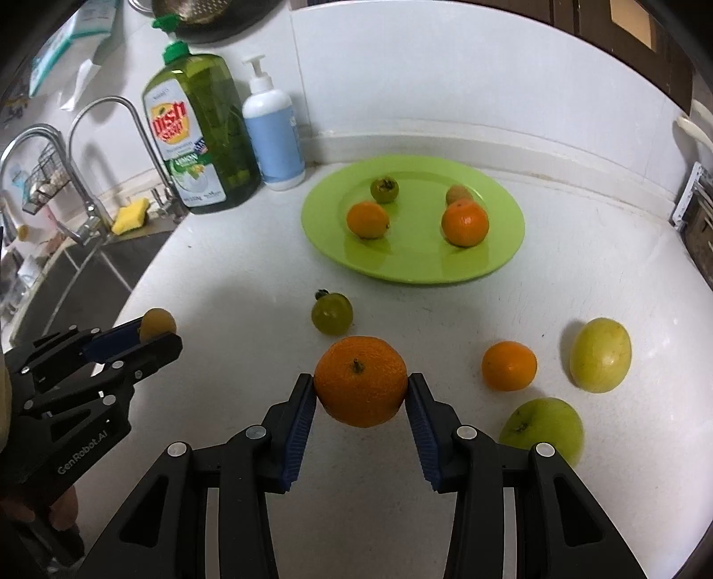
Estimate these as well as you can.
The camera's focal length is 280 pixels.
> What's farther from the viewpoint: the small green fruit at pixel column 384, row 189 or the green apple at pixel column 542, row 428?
The small green fruit is deeper.
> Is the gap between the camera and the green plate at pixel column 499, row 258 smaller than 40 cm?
yes
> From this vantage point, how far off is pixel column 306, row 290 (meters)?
Around 0.220 m.
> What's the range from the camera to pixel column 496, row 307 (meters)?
About 0.194 m from the camera.
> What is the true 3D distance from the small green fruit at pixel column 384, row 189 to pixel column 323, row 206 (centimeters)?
My estimate is 6.5 cm.
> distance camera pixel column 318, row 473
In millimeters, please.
I'd estimate 137 mm.
